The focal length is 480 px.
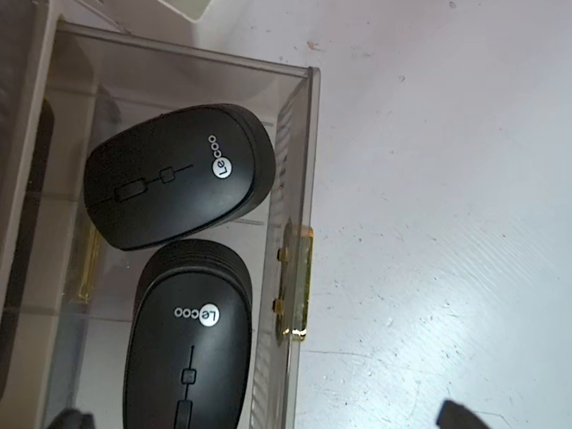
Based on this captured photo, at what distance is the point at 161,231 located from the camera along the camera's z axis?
9.29 inches

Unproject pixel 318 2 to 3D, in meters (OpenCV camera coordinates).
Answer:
(0.026, -0.161, 0.372)

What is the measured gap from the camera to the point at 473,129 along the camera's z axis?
38.3 centimetres

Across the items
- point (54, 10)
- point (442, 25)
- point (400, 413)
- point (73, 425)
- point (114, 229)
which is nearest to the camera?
point (73, 425)

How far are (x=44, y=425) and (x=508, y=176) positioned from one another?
0.353m

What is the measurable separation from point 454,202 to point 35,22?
0.309 meters

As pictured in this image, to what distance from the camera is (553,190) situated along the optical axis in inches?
15.32

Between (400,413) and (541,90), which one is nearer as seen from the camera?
(400,413)

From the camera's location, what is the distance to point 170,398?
232 mm

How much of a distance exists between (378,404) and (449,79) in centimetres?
23.9

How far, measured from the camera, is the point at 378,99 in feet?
1.222

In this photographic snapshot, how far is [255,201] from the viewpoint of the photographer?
25.3 cm

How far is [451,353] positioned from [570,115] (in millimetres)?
208

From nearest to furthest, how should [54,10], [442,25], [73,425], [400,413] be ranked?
[73,425]
[54,10]
[400,413]
[442,25]

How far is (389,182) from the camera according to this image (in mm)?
368

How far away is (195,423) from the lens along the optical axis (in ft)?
0.768

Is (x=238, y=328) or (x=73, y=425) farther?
(x=238, y=328)

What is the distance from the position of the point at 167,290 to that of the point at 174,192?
4.5 centimetres

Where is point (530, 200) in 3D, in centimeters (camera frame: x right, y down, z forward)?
(19.2, -1.2, 38.5)

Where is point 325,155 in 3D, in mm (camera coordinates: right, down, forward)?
(30, -43, 362)

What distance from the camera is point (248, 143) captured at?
0.246 m

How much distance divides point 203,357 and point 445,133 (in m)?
0.253

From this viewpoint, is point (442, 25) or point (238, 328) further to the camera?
point (442, 25)
